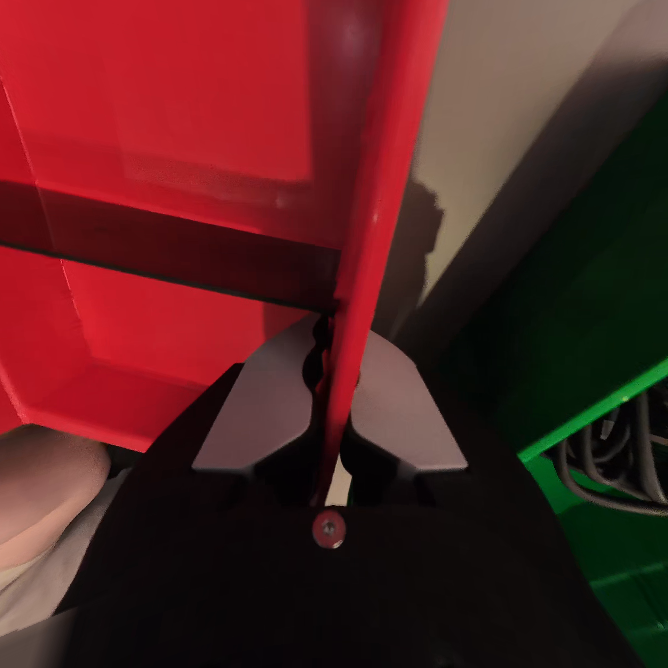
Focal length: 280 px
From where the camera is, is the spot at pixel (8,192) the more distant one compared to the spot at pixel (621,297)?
yes

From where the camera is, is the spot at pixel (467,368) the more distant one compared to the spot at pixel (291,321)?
no

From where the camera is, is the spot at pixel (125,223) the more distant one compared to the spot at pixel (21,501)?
no

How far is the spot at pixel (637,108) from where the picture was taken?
Along the camera's viewing axis, the spot at pixel (637,108) is 0.111 m out.

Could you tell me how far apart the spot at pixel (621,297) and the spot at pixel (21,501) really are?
The real-world distance between the spot at pixel (621,297) and the spot at pixel (21,501) is approximately 0.442 m.

